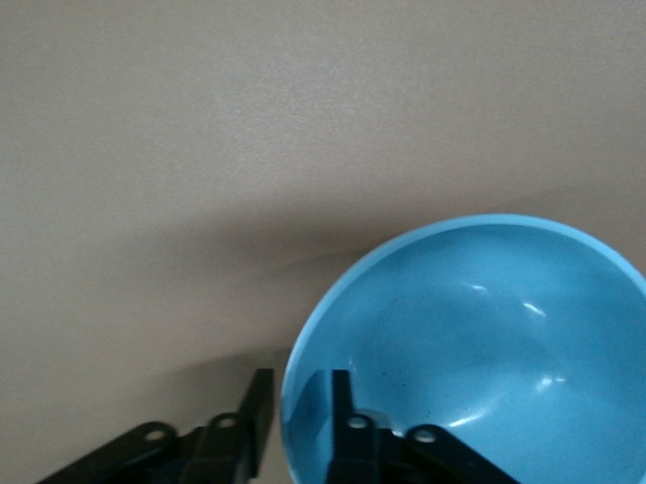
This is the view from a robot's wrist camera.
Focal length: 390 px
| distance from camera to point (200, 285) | 0.17 m |
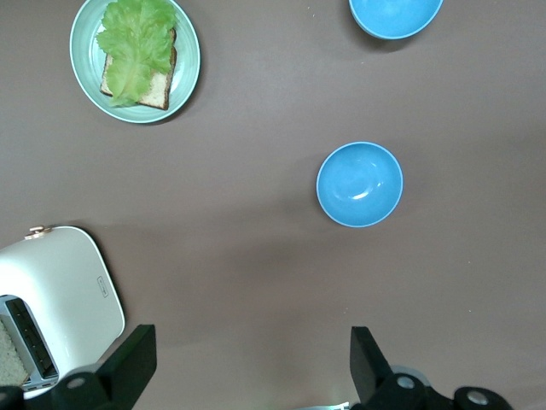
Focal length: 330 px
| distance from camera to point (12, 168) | 0.57 m |
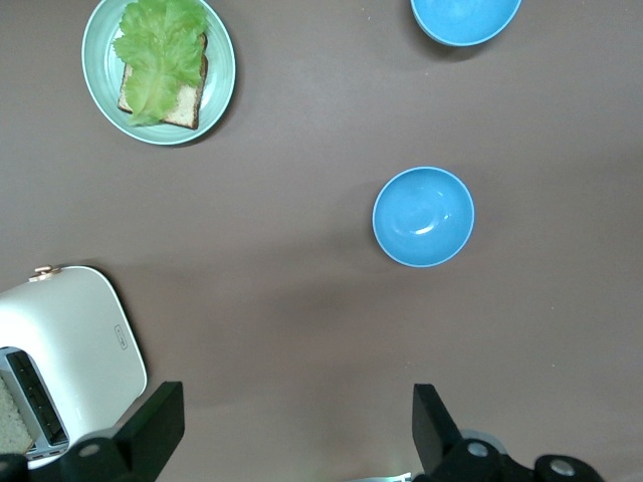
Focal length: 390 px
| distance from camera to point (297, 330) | 0.61 m |
